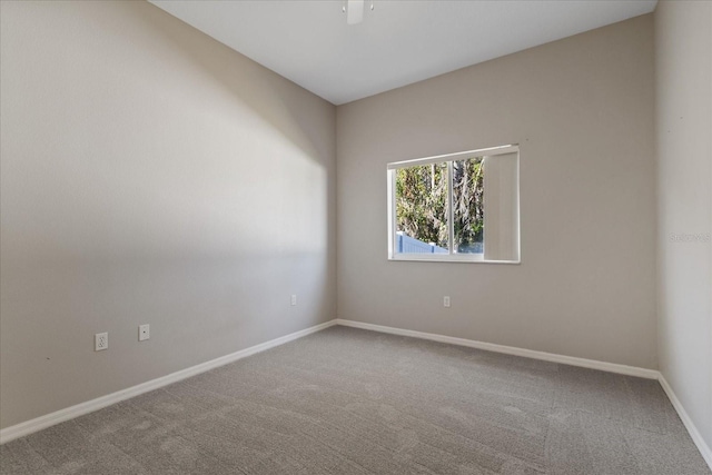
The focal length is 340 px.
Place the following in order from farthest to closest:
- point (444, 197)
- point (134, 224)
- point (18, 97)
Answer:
point (444, 197), point (134, 224), point (18, 97)

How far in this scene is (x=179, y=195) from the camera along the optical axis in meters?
2.70

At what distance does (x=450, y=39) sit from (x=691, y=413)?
308 cm

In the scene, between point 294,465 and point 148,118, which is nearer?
point 294,465

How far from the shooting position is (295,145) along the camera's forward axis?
12.5 ft

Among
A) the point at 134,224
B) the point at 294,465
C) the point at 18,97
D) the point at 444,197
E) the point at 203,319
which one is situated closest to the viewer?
the point at 294,465

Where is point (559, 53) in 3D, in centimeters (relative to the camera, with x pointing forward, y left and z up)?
(298, -178, 161)

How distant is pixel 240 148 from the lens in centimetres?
318

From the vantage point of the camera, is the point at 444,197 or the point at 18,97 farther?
the point at 444,197

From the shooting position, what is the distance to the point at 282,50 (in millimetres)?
3143

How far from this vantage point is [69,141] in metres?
2.11

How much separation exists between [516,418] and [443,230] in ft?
6.77

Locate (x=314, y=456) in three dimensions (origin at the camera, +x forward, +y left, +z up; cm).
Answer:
(169, 21, -109)

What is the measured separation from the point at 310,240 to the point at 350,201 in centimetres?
73

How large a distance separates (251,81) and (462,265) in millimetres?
2767

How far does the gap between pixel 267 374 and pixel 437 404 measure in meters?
1.35

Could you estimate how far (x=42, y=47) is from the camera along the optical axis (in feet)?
6.61

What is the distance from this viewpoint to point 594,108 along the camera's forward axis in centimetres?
283

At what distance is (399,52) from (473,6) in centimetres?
79

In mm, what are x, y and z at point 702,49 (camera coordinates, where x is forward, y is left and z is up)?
(1727, -1757, 953)

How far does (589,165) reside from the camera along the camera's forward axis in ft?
9.36

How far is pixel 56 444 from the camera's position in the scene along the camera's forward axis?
1.80 metres

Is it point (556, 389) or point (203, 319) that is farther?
point (203, 319)
